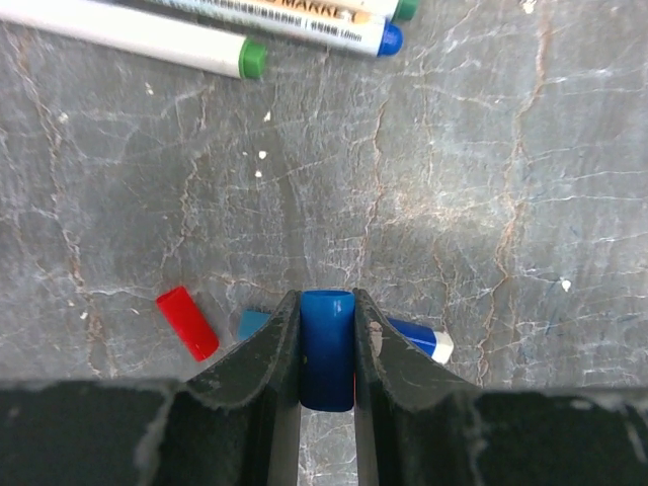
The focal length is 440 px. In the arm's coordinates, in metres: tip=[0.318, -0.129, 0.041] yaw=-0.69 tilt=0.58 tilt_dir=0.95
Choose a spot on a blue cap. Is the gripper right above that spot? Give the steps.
Blue cap: pixel (327, 348)
Spot straight below the gripper: (328, 299)
Error right in the image ≈ 0.002 m
Error up in the image ≈ 0.002 m
Image right, in the arm's axes = (cos(yaw), sin(yaw)) = (cos(-0.69), sin(-0.69)) = (0.771, -0.637)
Image up, in the arm's axes = (-sin(yaw), cos(yaw)) = (0.637, 0.771)
Move = error right * image right + error up * image up = 0.002 * (0.771, -0.637) + 0.002 * (0.637, 0.771) = (0.003, 0.000) m
Goal = tip + move = (0.318, -0.129) + (0.003, 0.000) = (0.321, -0.129) m
Distance to move = sqrt(0.003^2 + 0.000^2) = 0.003 m
Lined up (within 0.02 m)? 0.003 < 0.02, so yes
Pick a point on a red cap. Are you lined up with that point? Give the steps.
Red cap: pixel (187, 321)
Spot straight below the gripper: (328, 299)
Error right in the image ≈ -0.057 m
Error up in the image ≈ -0.019 m
Image right, in the arm's axes = (cos(yaw), sin(yaw)) = (cos(-0.69), sin(-0.69)) = (0.771, -0.637)
Image up, in the arm's axes = (-sin(yaw), cos(yaw)) = (0.637, 0.771)
Move = error right * image right + error up * image up = -0.057 * (0.771, -0.637) + (-0.019) * (0.637, 0.771) = (-0.056, 0.022) m
Goal = tip + move = (0.318, -0.129) + (-0.056, 0.022) = (0.262, -0.107) m
Distance to move = sqrt((-0.056)^2 + 0.022^2) = 0.060 m
Lined up (within 0.02 m)? 0.060 >= 0.02, so no
